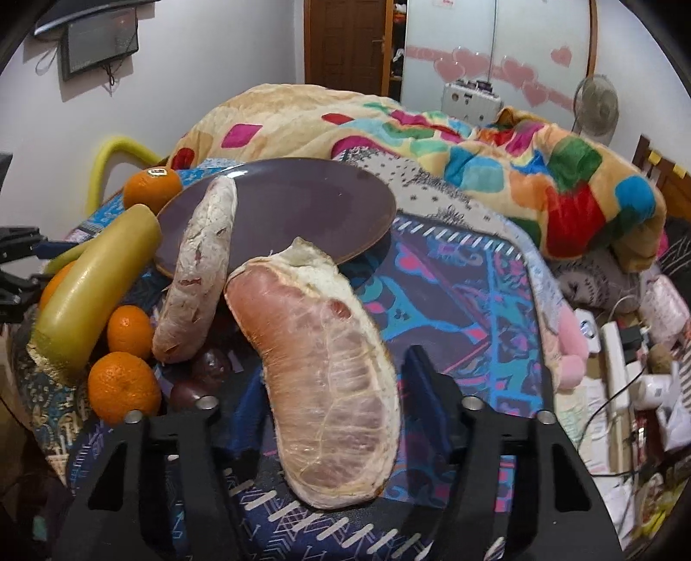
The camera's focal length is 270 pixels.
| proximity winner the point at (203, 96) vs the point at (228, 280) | The point at (228, 280). |
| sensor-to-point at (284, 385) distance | 92 mm. |
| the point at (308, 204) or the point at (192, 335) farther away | The point at (308, 204). |
